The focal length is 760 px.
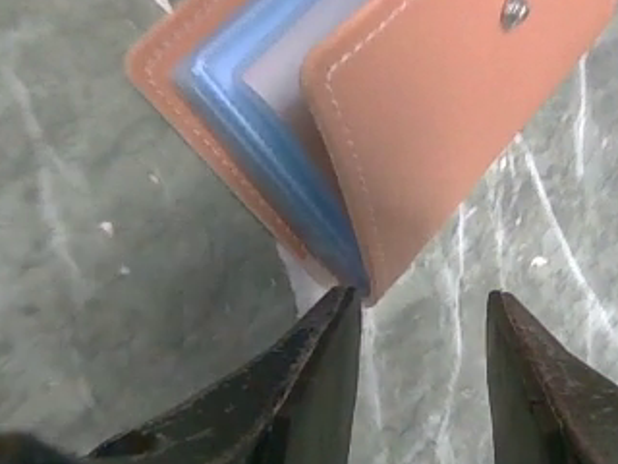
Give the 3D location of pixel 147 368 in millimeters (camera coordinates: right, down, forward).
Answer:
(-33, 28, 165)

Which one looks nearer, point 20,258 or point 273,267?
point 20,258

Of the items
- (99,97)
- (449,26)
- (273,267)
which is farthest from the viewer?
(273,267)

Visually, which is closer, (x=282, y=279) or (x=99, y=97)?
(x=99, y=97)

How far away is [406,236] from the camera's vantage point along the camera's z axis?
0.504 ft

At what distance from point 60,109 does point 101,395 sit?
2.25 inches

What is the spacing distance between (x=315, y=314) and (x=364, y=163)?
0.089ft

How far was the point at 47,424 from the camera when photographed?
0.156 m

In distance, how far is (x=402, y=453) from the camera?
20.0 cm

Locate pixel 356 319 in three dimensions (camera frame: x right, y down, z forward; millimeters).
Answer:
(9, 17, 145)

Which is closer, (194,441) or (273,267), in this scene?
(194,441)

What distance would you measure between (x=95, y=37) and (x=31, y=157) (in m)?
0.026

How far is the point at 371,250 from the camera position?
0.477 feet

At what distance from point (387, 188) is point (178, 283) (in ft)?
0.171

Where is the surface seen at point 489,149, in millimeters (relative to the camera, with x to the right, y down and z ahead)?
(41, -19, 168)

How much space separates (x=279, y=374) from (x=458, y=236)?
0.112 meters

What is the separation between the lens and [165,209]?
0.536 ft

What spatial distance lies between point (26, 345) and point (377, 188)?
7.3 cm

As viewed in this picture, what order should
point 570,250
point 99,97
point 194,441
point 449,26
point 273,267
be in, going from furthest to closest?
point 570,250
point 273,267
point 99,97
point 449,26
point 194,441

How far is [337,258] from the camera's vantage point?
166 mm

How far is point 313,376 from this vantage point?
3.94 inches

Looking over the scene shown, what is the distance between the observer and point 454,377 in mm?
207

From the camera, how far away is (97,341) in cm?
15.9
